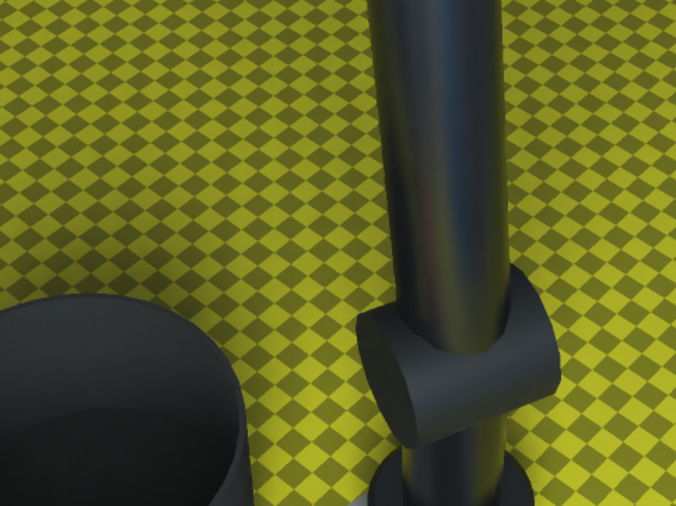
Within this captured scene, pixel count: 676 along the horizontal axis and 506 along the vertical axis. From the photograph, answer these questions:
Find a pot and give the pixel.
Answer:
[70,484]

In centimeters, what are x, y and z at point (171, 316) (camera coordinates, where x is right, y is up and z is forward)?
(-8.3, -3.2, 75.7)

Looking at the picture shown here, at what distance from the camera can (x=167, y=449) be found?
2.670 ft

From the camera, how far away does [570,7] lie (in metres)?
1.05

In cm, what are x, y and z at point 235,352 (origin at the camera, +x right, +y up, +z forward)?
(-5.8, -5.7, 86.2)

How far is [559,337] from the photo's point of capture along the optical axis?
860 millimetres

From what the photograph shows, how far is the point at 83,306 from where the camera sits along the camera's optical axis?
772 mm

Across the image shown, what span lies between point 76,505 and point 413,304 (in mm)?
264

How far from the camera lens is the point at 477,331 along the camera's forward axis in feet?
2.05

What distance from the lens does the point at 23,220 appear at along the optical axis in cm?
93.6

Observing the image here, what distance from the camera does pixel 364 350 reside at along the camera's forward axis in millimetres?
673

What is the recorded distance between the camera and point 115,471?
805mm
